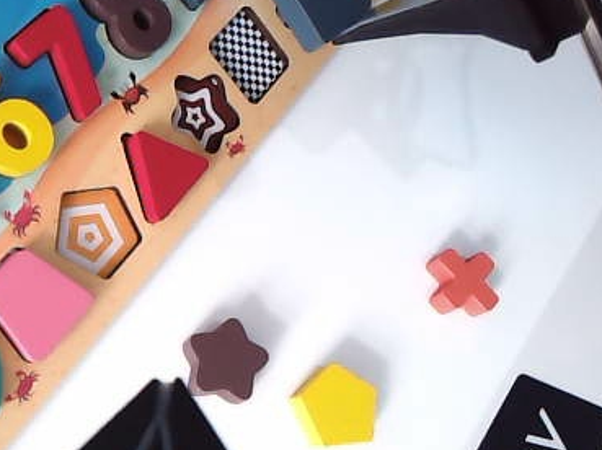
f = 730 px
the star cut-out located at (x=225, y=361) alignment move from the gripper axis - right: 0.3 in / down: 3.1 in
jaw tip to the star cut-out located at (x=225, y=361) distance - 6.2 in
